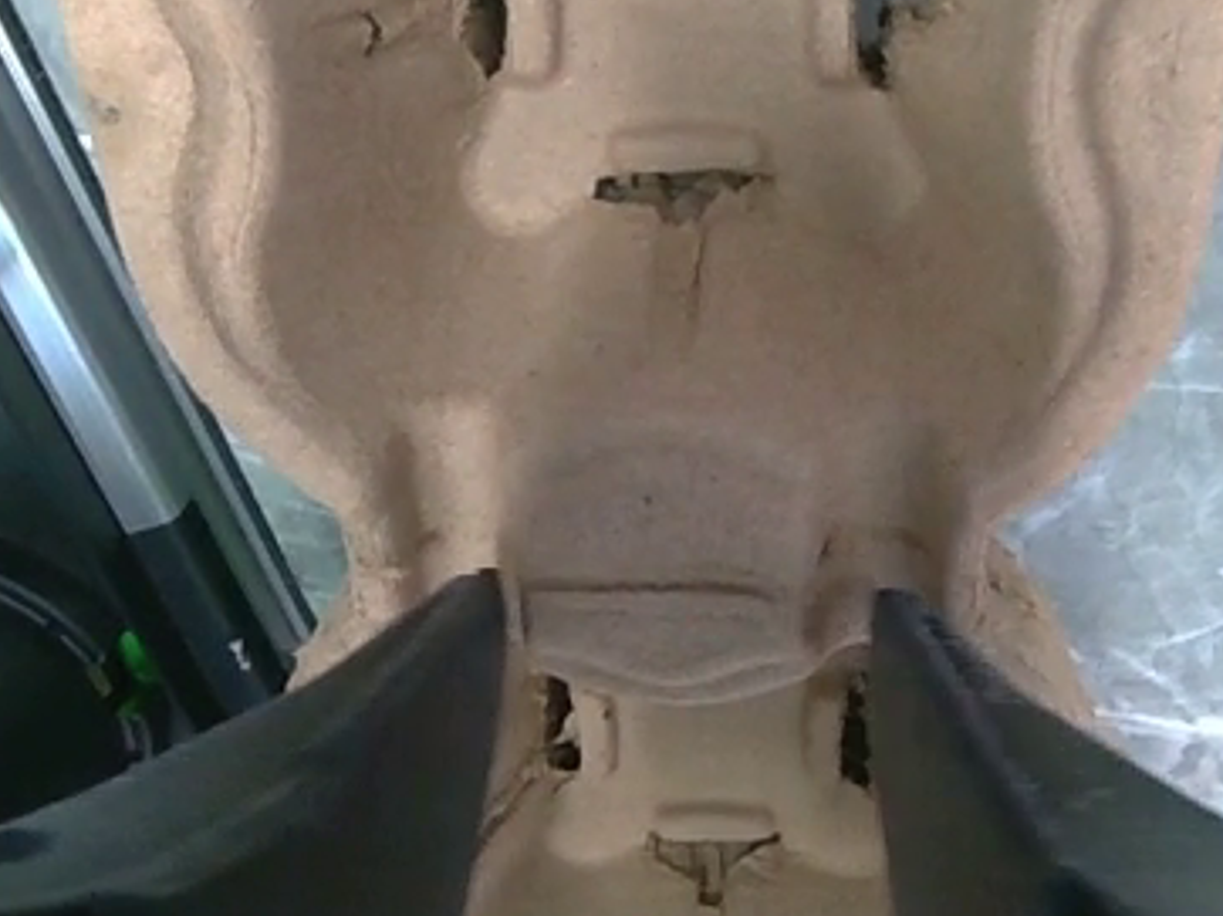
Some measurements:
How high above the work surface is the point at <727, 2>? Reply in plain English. Its height is 26 mm.
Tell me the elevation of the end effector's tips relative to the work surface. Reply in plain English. The drop is 65 mm.
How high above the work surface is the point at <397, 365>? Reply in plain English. Its height is 55 mm.
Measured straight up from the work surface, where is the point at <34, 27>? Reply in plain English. It's 0 mm up.
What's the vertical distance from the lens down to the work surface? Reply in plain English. It's 187 mm up.
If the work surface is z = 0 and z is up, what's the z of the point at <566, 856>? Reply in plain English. It's 31 mm up.
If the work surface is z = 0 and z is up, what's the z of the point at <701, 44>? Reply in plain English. It's 26 mm up.
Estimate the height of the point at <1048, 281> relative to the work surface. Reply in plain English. It's 63 mm up.
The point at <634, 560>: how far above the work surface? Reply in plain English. Its height is 68 mm.
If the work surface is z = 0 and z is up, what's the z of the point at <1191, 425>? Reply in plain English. It's 0 mm up.
